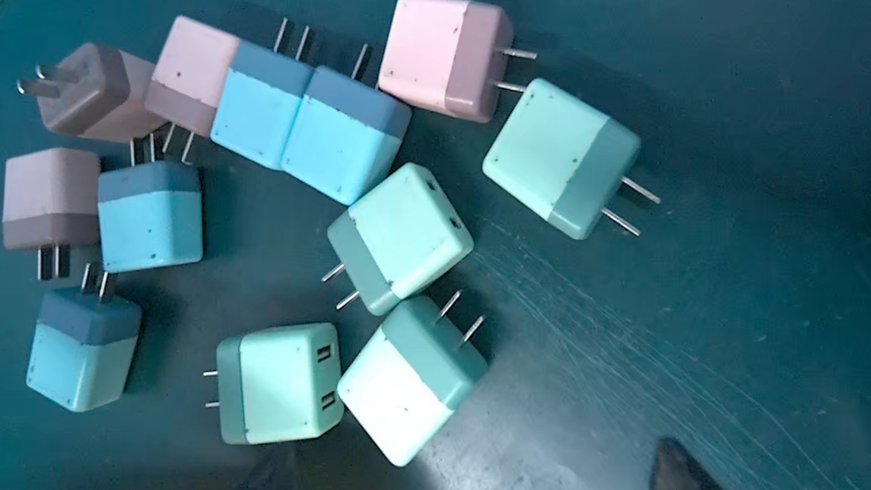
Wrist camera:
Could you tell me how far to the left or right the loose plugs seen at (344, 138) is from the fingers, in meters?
Left 0.049 meters

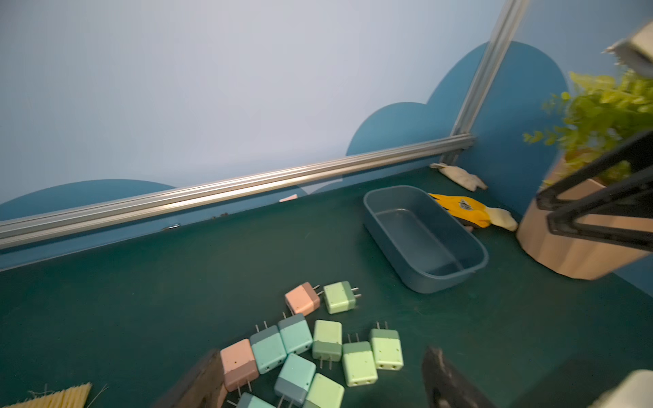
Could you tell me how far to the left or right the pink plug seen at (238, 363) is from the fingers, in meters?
Left 0.106 meters

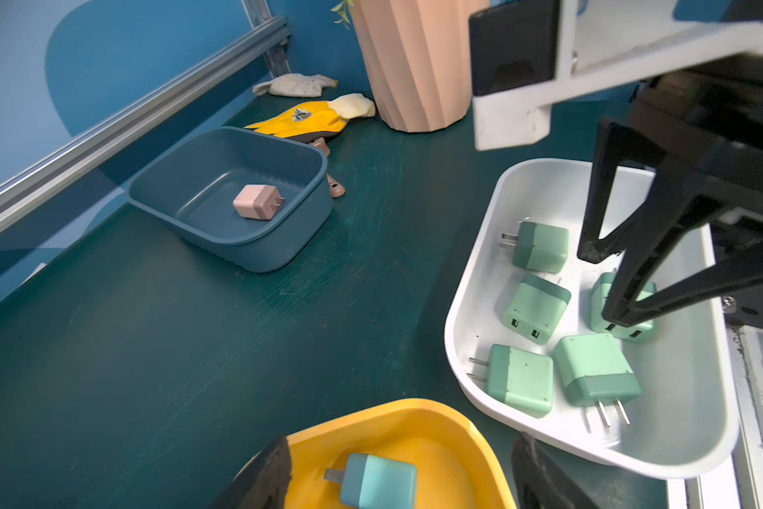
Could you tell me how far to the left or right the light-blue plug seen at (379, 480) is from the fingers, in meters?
Left 0.013 meters

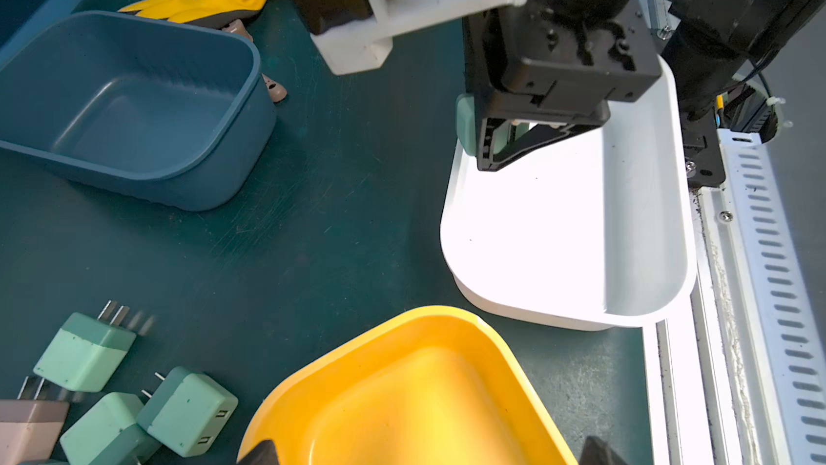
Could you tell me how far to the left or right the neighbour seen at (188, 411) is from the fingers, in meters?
Left 0.159 meters

